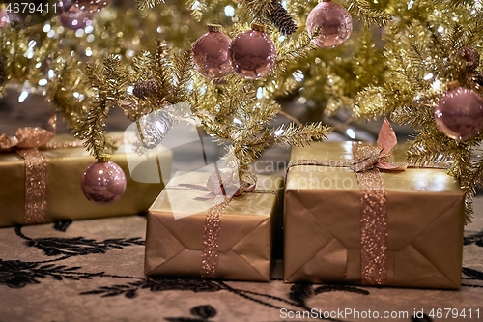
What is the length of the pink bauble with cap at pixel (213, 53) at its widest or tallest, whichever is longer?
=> 7.0 centimeters
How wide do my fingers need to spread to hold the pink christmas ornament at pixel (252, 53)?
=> 6.1 centimeters
